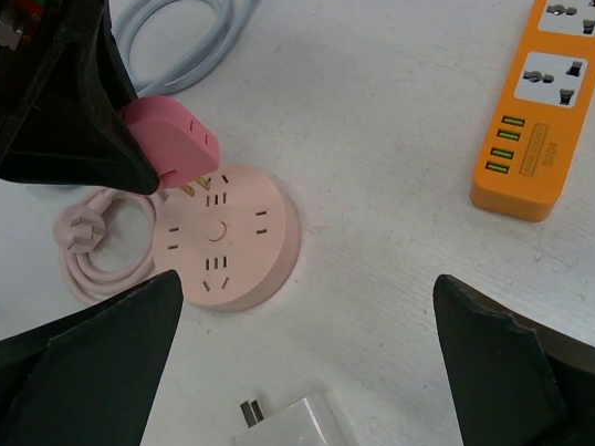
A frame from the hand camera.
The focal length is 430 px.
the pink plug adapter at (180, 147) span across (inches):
1.3
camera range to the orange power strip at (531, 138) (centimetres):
24.8
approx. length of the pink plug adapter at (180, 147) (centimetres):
5.1
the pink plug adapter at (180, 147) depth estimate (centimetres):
23.0
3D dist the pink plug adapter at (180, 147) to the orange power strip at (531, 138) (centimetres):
19.7
